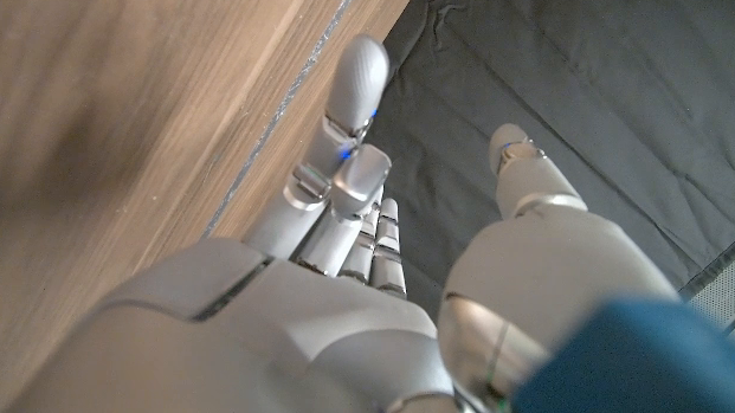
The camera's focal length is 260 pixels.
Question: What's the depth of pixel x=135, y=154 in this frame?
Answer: Close to 15.3 cm.

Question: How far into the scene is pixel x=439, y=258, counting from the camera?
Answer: Roughly 56.2 cm from the viewpoint.

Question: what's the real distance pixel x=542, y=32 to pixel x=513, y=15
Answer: 6.3 cm or so.

